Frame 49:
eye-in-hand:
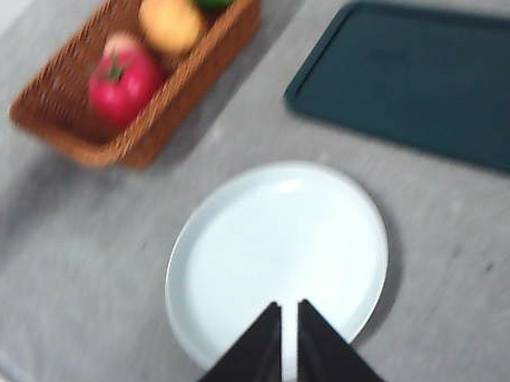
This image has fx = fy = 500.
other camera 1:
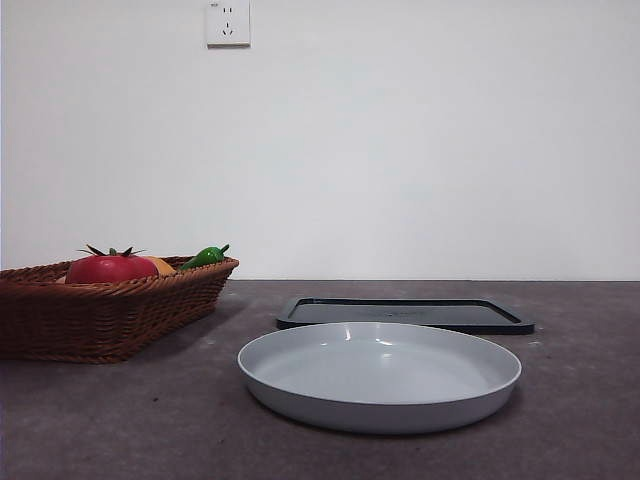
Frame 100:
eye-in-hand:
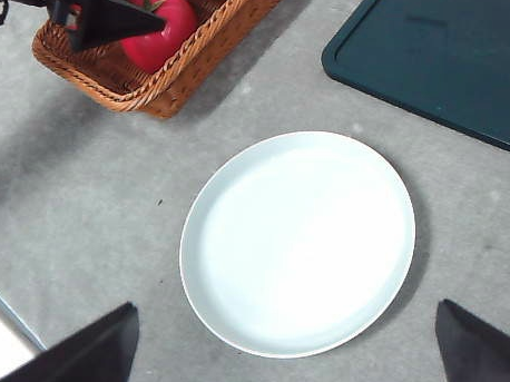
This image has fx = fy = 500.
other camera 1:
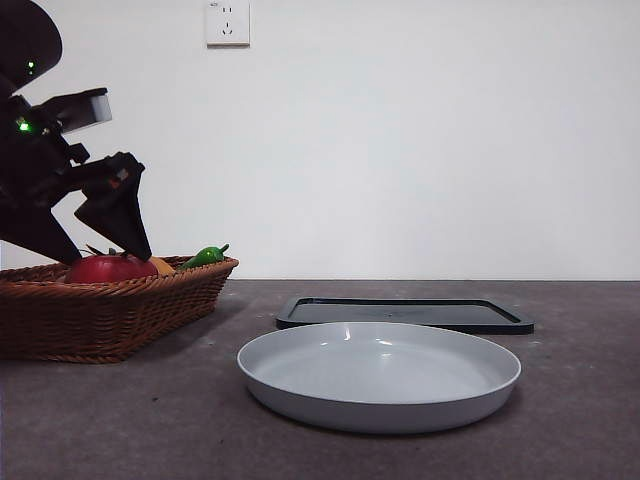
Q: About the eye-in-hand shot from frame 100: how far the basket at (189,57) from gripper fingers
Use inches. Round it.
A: 15 inches
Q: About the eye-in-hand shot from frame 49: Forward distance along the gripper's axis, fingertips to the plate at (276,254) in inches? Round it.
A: 11 inches
